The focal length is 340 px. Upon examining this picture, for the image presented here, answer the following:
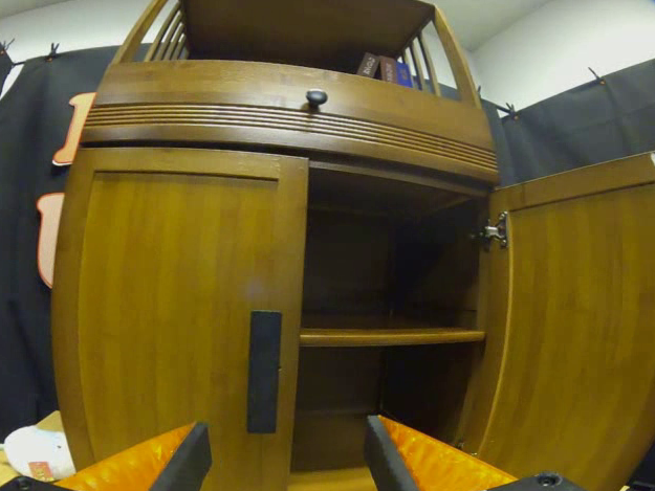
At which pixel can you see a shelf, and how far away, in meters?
[389,336], 0.373 meters

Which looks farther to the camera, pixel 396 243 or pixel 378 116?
pixel 396 243

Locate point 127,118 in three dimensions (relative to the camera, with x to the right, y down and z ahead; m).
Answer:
(-0.223, -0.173, 0.311)

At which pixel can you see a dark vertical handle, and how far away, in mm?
(264, 370), 294 mm

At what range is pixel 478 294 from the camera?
45.2cm

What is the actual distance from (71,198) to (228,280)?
20.8cm

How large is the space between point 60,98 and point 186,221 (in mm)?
969

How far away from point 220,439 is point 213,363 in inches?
4.28

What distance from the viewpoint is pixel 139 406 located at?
0.28 metres

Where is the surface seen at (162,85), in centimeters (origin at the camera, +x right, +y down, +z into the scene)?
(-19.1, -23.0, 33.2)

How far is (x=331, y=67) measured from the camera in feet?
2.80

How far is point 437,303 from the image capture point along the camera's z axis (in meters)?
0.56

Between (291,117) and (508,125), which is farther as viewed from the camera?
(508,125)

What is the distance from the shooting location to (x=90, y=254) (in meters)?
0.29

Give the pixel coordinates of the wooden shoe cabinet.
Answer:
(288, 115)

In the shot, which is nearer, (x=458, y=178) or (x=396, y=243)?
(x=458, y=178)

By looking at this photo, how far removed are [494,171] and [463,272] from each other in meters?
0.18

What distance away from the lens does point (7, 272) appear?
643 mm

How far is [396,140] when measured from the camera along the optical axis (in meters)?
0.39

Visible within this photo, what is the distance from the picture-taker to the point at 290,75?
37.7 centimetres
